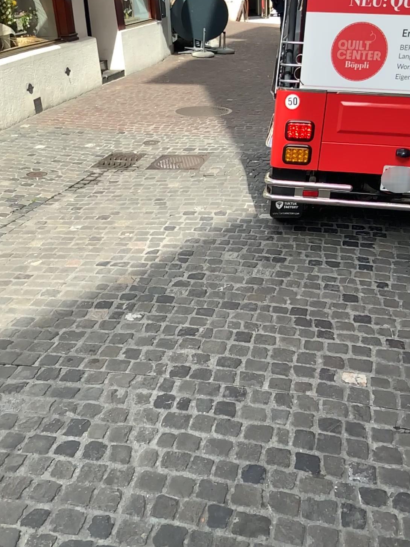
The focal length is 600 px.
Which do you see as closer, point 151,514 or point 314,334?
point 151,514

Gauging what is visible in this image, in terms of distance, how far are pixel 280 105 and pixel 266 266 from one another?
91cm

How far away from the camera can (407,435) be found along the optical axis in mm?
2137

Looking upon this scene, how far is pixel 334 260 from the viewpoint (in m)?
3.50

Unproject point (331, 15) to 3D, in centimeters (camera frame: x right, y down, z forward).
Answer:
(66, -134, 317)

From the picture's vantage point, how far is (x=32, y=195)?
195 inches

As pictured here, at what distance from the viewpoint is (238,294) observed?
311 centimetres

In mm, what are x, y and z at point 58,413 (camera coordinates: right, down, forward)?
(-561, 533, 2270)

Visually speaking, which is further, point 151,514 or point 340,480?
point 340,480

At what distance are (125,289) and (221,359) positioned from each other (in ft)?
2.81

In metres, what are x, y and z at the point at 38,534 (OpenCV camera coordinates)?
(-0.49, 0.77, 1.74)

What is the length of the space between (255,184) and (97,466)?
2986mm

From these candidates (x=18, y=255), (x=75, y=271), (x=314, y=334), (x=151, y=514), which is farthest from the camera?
(x=18, y=255)

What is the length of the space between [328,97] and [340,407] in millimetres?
1815

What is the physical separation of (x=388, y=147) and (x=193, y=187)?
172 centimetres

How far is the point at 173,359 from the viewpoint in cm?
258

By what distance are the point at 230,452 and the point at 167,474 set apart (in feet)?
0.77

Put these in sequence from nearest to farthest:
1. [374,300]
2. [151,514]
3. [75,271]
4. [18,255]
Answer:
[151,514] < [374,300] < [75,271] < [18,255]

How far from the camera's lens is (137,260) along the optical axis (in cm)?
354

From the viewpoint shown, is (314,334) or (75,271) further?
(75,271)

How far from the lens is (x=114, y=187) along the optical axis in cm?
490

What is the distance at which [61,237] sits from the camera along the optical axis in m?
3.99

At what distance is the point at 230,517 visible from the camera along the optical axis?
1.80 m
